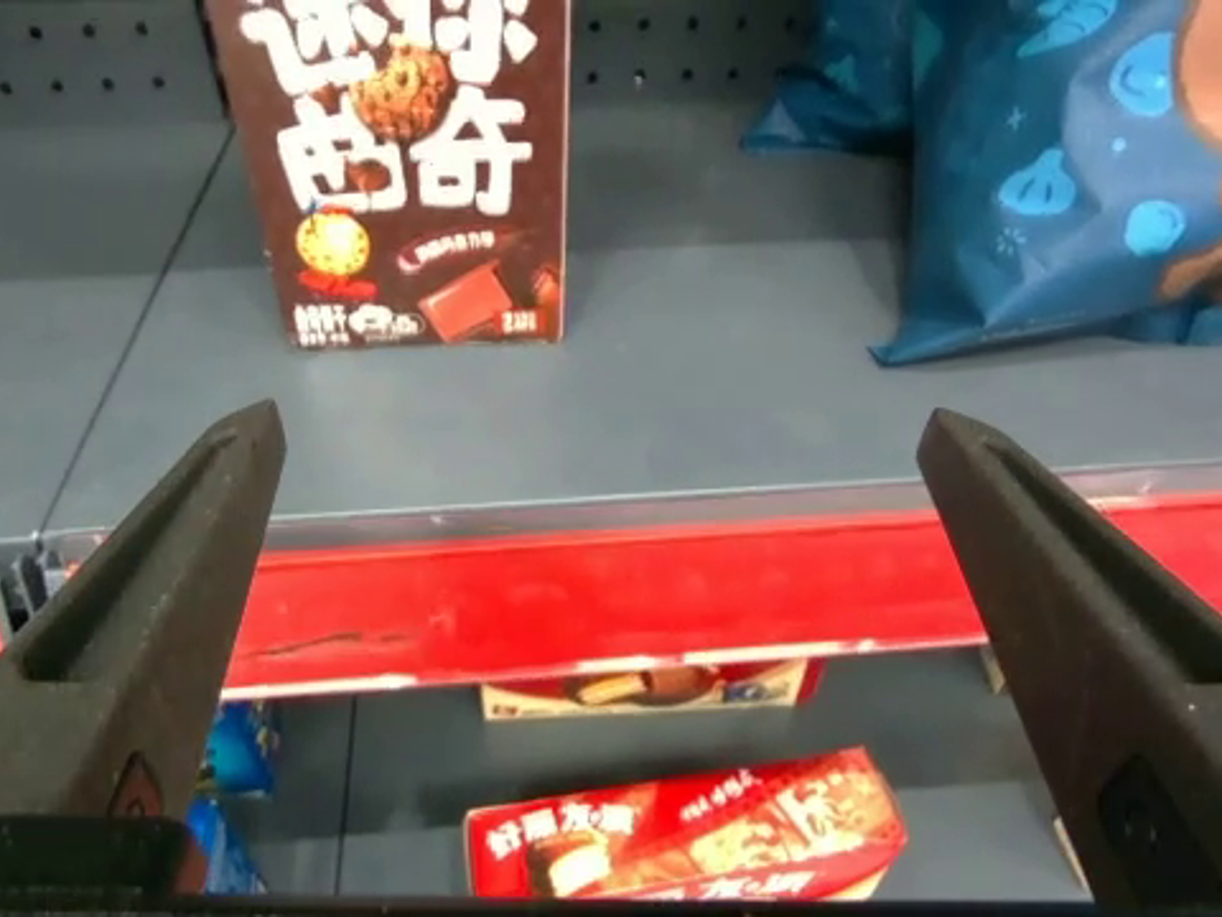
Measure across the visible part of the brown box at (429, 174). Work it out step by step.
Real size ≈ 8.6 cm
Edge pixels: (253, 174), (563, 174)
Size in pixels = 563 − 253 = 310 px
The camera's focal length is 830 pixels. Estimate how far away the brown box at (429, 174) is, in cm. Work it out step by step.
Distance = focal length × real size / size in pixels = 830 × 8.6 / 310 = 23.0 cm
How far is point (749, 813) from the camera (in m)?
0.472
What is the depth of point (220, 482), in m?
0.104
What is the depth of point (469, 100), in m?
0.221
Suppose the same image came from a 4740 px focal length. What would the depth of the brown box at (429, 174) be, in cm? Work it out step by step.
Distance = focal length × real size / size in pixels = 4740 × 8.6 / 310 = 131.5 cm
